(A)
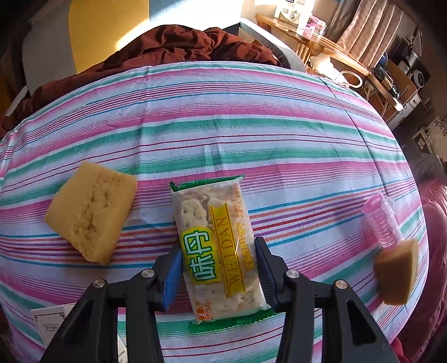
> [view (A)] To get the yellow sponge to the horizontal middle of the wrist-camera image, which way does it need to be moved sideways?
Right.
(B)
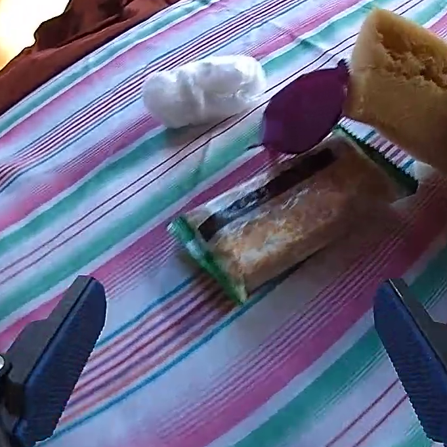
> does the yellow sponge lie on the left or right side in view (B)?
Right.
